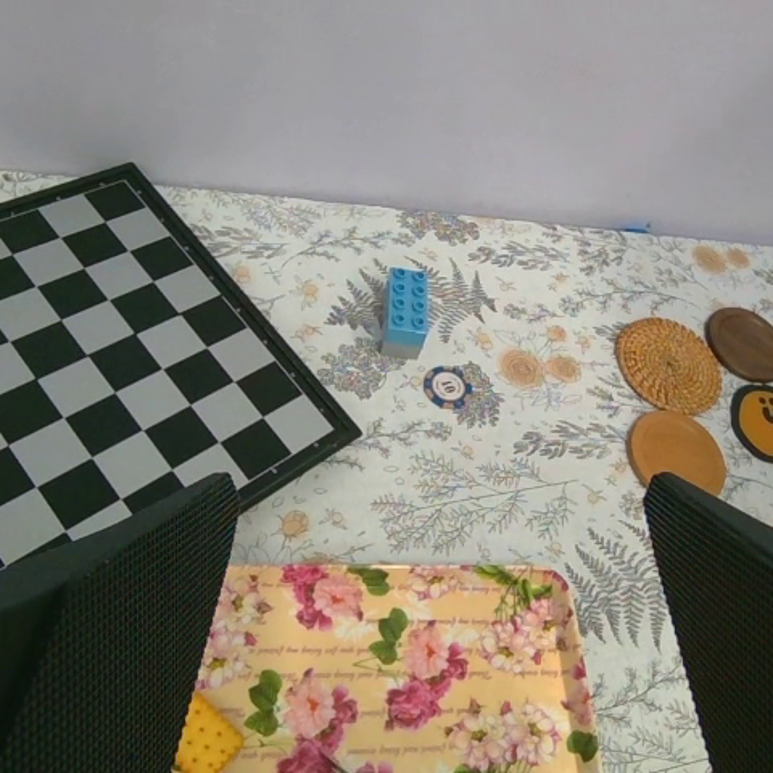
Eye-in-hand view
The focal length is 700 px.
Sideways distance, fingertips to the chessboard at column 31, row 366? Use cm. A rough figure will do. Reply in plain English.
With respect to the gripper tips, the lateral displacement of the chessboard at column 31, row 366 is 29 cm to the left.
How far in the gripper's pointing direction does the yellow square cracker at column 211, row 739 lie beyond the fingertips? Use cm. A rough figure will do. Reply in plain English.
To be level with the yellow square cracker at column 211, row 739, the gripper must still advance 2 cm.
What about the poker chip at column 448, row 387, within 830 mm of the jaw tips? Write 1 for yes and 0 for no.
1
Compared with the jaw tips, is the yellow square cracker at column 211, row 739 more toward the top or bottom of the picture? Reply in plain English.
The yellow square cracker at column 211, row 739 is closer to the bottom edge than the jaw tips.
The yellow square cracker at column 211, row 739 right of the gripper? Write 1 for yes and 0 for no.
0
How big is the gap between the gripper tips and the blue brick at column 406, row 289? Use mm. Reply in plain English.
Distance from the claw tips to the blue brick at column 406, row 289 is estimated at 430 mm.
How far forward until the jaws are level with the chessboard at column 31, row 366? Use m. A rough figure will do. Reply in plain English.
The remaining forward travel before the fingers are even with the chessboard at column 31, row 366 is 0.23 m.
